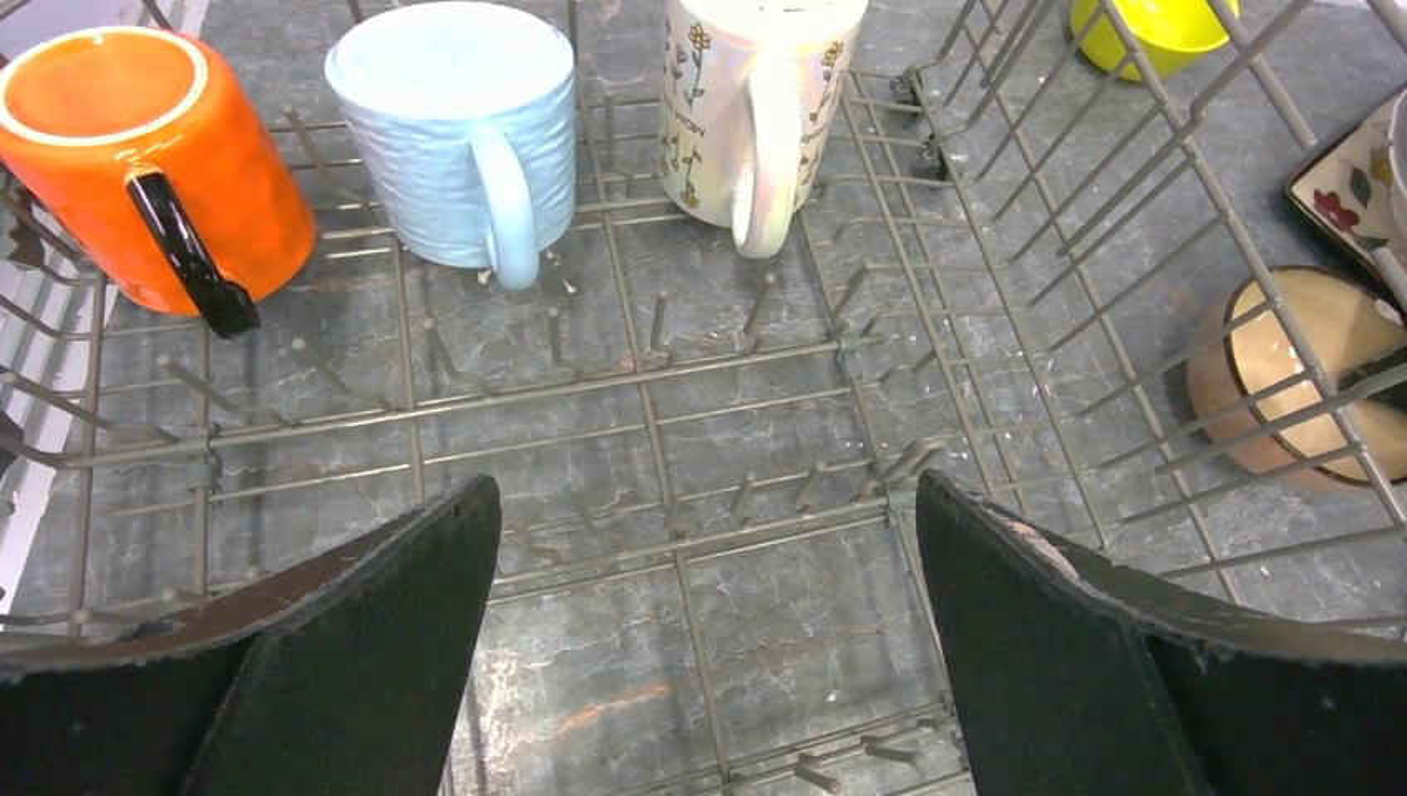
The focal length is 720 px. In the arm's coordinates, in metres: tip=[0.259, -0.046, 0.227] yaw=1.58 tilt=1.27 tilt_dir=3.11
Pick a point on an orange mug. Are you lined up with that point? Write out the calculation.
Orange mug: pixel (138, 148)
Spot straight below the gripper: (648, 606)
Offset right in the image ≈ -0.193 m
Offset up in the image ≈ 0.142 m
Image right, in the arm's axes = (cos(yaw), sin(yaw)) = (cos(1.58), sin(1.58)) = (-0.009, 1.000)
Image up, in the arm's axes = (-sin(yaw), cos(yaw)) = (-1.000, -0.009)
Move = offset right × image right + offset up × image up = -0.193 × (-0.009, 1.000) + 0.142 × (-1.000, -0.009) = (-0.140, -0.194) m
New position = tip + move = (0.259, -0.046) + (-0.140, -0.194) = (0.119, -0.240) m
Distance to move = √((-0.140)² + (-0.194)²) = 0.239 m
Lined up (within 0.02 m)? 0.239 ≥ 0.02, so no
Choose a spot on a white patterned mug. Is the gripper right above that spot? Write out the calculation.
White patterned mug: pixel (754, 50)
Spot straight below the gripper: (648, 606)
Offset right in the image ≈ 0.029 m
Offset up in the image ≈ 0.201 m
Image right, in the arm's axes = (cos(yaw), sin(yaw)) = (cos(1.58), sin(1.58)) = (-0.009, 1.000)
Image up, in the arm's axes = (-sin(yaw), cos(yaw)) = (-1.000, -0.009)
Move = offset right × image right + offset up × image up = 0.029 × (-0.009, 1.000) + 0.201 × (-1.000, -0.009) = (-0.201, 0.027) m
New position = tip + move = (0.259, -0.046) + (-0.201, 0.027) = (0.058, -0.019) m
Distance to move = √((-0.201)² + 0.027²) = 0.203 m
Lined up (within 0.02 m)? 0.203 ≥ 0.02, so no
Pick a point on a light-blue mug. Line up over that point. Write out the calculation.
Light-blue mug: pixel (452, 82)
Spot straight below the gripper: (648, 606)
Offset right in the image ≈ -0.091 m
Offset up in the image ≈ 0.189 m
Image right, in the arm's axes = (cos(yaw), sin(yaw)) = (cos(1.58), sin(1.58)) = (-0.009, 1.000)
Image up, in the arm's axes = (-sin(yaw), cos(yaw)) = (-1.000, -0.009)
Move = offset right × image right + offset up × image up = -0.091 × (-0.009, 1.000) + 0.189 × (-1.000, -0.009) = (-0.188, -0.093) m
New position = tip + move = (0.259, -0.046) + (-0.188, -0.093) = (0.071, -0.139) m
Distance to move = √((-0.188)² + (-0.093)²) = 0.210 m
Lined up already (within 0.02 m)? 0.210 ≥ 0.02, so no
